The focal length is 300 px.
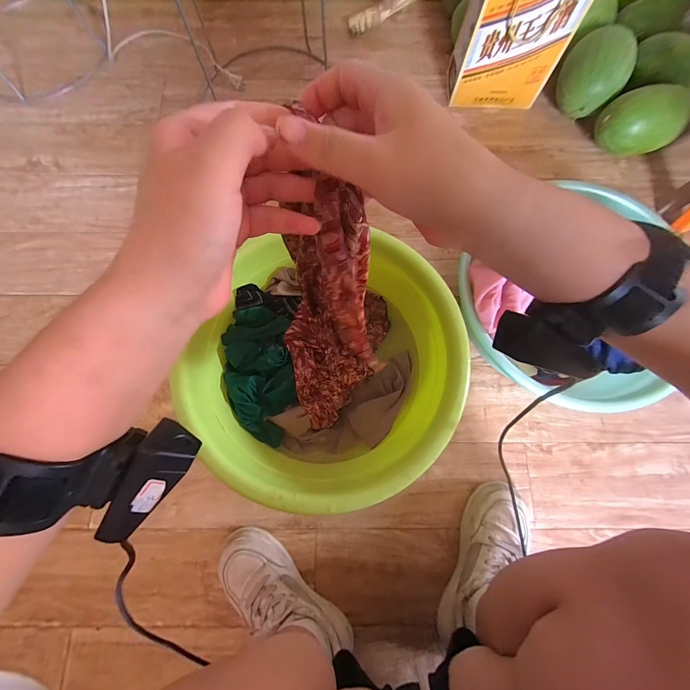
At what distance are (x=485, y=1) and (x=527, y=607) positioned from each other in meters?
0.933

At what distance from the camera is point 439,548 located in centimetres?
54.1

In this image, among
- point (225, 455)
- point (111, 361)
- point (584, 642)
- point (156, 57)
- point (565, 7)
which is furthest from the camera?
point (156, 57)

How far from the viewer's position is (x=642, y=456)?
580 millimetres

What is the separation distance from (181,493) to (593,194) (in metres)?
0.942

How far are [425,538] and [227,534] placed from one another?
35.7cm

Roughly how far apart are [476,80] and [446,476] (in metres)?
0.886

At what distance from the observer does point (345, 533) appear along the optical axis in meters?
0.546

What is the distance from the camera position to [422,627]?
51.5 centimetres

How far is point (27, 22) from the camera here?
0.840 metres

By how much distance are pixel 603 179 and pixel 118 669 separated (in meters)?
1.419

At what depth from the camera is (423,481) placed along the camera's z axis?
568 millimetres

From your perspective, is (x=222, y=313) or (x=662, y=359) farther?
(x=222, y=313)

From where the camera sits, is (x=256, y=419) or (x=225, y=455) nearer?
(x=225, y=455)

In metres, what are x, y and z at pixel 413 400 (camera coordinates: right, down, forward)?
(0.117, 0.095, 0.516)

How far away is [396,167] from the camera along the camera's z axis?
14.4cm

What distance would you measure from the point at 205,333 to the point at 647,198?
1023 mm

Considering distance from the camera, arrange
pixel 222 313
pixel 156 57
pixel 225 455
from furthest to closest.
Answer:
pixel 156 57 > pixel 222 313 > pixel 225 455

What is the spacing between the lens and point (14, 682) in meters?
0.139

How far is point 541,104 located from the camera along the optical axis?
2.524 feet

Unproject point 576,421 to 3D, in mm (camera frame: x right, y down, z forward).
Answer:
(458, 152, 596)

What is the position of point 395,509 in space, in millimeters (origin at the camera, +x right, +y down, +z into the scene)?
(93, 303, 557)

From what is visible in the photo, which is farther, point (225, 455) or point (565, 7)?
point (565, 7)
